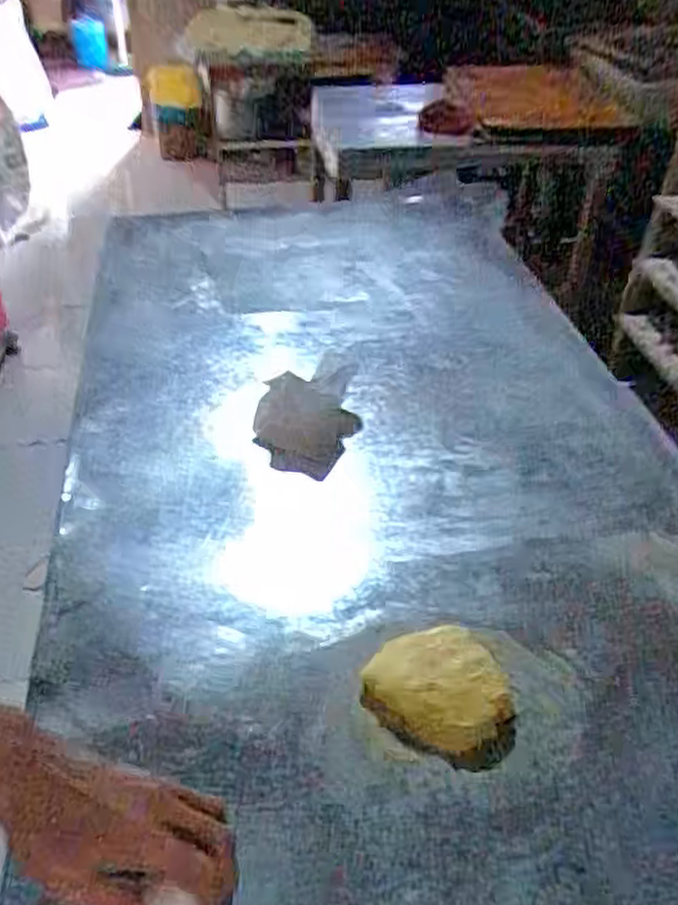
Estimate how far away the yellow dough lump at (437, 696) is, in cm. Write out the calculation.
Endpoints: (359, 696), (514, 697)
True size: about 11.6 cm
Apparent size = sqrt((514 - 359)^2 + (697 - 696)^2) = 155 px
Focal length: about 730 px
Depth = focal length * true size / apparent size = 730 * 11.6 / 155 = 54.6 cm
